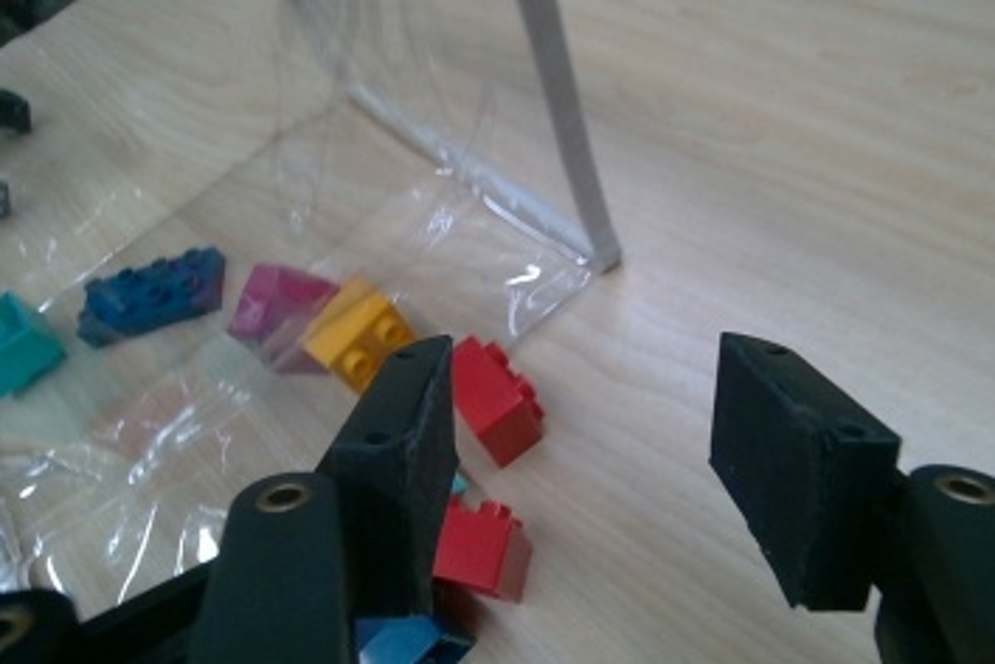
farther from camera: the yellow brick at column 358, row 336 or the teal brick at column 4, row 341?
teal brick

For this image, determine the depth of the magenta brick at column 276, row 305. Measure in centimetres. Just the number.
22

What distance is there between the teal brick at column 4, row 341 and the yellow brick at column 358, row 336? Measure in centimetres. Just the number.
17

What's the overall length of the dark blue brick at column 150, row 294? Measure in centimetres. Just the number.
6

